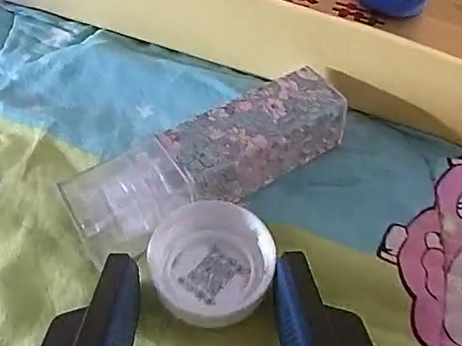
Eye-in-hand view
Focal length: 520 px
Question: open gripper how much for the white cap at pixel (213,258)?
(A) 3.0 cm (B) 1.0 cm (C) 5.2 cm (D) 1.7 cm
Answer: (A)

